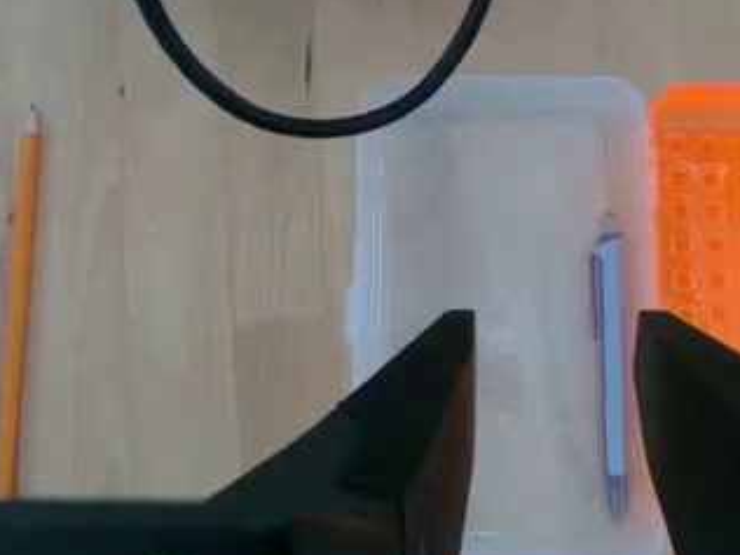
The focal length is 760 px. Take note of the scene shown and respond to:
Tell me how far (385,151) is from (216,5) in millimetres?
111

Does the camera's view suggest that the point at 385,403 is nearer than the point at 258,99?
Yes

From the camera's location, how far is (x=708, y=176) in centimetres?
36.5

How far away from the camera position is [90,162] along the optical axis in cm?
37.4

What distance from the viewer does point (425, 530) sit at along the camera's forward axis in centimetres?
7.5

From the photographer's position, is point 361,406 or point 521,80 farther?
point 521,80

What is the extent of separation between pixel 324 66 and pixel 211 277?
11.5 centimetres

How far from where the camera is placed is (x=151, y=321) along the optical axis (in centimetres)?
36.6

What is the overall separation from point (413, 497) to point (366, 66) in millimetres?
333

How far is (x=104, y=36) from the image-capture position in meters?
0.379

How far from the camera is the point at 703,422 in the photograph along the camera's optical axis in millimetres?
76

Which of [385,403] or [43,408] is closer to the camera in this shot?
[385,403]

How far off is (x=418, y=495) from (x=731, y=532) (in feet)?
0.104

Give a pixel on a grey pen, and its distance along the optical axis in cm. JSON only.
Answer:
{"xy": [614, 364], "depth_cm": 34.6}

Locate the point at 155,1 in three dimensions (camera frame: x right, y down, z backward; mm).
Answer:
(-103, -135, -377)

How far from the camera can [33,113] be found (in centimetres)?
37.6

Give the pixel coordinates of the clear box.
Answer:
(492, 329)

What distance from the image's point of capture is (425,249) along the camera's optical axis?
36.4 cm

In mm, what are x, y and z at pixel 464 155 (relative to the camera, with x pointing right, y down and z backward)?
(47, -60, -368)
